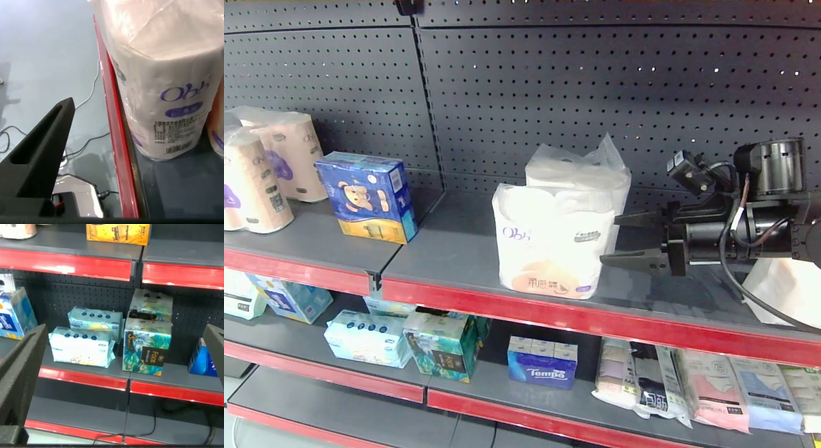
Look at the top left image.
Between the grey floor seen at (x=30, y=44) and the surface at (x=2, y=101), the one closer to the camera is the surface at (x=2, y=101).
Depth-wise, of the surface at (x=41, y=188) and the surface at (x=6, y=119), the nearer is the surface at (x=41, y=188).
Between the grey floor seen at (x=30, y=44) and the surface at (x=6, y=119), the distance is 2 ft.
